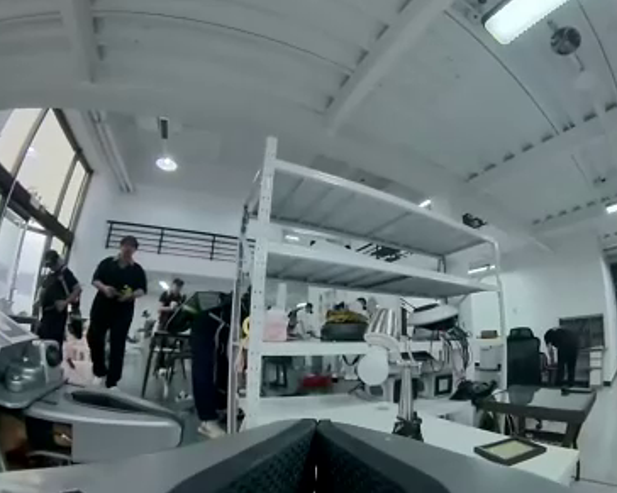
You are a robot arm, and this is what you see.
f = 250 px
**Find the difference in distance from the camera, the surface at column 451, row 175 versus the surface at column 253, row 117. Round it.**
~0.6 metres

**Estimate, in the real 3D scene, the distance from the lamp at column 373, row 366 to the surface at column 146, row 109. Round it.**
~2.4 metres

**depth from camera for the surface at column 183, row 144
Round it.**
~5.3 metres

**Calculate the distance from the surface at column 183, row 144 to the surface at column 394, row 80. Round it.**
~5.0 metres

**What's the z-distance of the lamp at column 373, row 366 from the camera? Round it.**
~0.4 metres

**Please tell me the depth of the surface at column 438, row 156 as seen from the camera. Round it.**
~2.5 metres

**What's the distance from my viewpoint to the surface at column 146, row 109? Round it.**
~1.8 metres

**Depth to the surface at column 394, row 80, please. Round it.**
~1.8 metres

